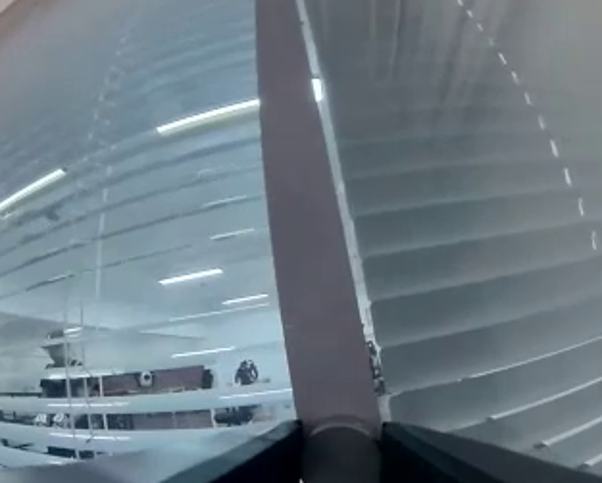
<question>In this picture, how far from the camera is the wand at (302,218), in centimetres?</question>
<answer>11.7 centimetres</answer>
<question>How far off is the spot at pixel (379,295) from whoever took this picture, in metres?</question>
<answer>0.154 metres</answer>
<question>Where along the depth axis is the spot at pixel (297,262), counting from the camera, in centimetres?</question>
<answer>11.2 centimetres</answer>
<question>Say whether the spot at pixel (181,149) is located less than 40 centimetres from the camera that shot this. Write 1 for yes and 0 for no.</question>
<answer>1</answer>
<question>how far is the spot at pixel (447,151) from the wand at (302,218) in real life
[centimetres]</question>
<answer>12.7 centimetres</answer>
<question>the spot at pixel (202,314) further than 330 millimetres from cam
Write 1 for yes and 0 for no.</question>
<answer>0</answer>
